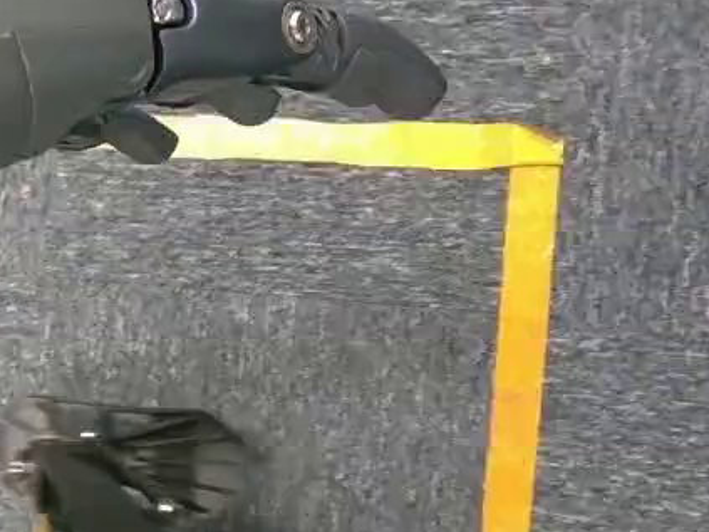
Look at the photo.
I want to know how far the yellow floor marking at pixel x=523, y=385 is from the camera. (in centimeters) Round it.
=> about 38 centimeters
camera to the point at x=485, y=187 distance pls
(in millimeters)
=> about 381 millimeters
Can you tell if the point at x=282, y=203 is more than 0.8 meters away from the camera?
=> no
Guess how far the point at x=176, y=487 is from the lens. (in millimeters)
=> about 394 millimeters
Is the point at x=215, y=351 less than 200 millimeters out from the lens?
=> no
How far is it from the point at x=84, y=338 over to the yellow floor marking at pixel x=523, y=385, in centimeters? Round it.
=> about 25 centimeters
